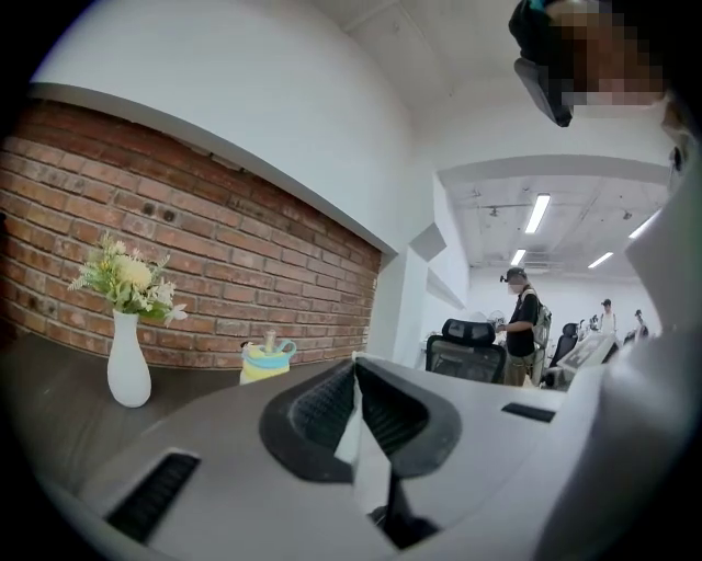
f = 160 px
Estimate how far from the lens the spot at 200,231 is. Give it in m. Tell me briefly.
Close to 0.391 meters.

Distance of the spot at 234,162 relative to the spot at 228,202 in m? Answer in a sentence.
The distance is about 0.131 meters.

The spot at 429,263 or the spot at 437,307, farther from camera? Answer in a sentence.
It would be the spot at 437,307.

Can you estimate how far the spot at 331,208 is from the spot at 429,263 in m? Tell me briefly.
~1.098 meters

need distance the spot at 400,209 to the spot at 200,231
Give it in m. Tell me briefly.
approx 1.079 meters

